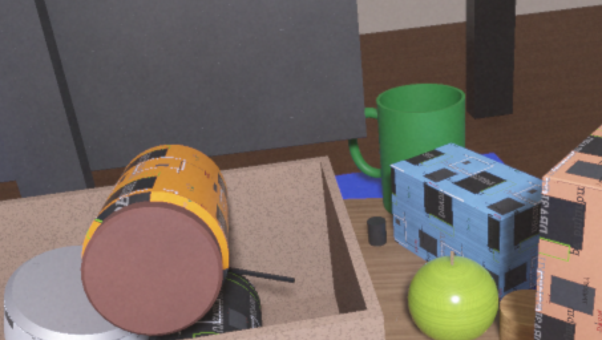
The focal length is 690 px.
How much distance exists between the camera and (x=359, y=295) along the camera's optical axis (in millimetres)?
360

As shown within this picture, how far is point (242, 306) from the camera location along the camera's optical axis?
0.442 m

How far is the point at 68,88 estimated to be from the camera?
1.951 ft

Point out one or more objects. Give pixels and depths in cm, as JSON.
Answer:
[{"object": "jar", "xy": [158, 243], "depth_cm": 34.0}, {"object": "monitor", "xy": [56, 27], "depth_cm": 57.6}, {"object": "box", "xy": [469, 213], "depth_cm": 51.0}]

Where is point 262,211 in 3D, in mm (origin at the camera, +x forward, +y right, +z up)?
(514, -28, -31)

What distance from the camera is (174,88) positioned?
0.602 metres

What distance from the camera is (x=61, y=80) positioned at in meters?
0.580

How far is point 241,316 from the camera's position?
430 millimetres

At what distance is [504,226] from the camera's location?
0.486 metres

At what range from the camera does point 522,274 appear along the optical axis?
0.516m
